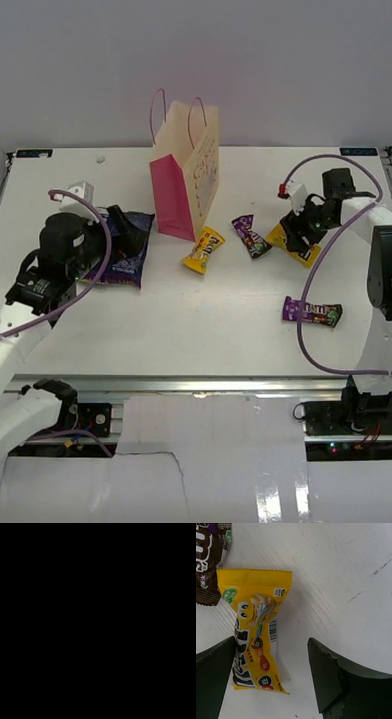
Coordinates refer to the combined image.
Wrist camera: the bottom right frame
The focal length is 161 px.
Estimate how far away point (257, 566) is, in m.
0.155
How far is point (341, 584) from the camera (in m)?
0.157
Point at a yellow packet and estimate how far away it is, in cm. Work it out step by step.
Pixel: (255, 633)
Edges: (251, 687), (254, 569)
Span in the image = √((254 − 251)² + (687 − 569)²) = 118 px
Real span ≈ 11.1 cm
Depth = focal length × real span / span in the image = 161 × 11.1 / 118 = 15.1 cm
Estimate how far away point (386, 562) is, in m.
0.151
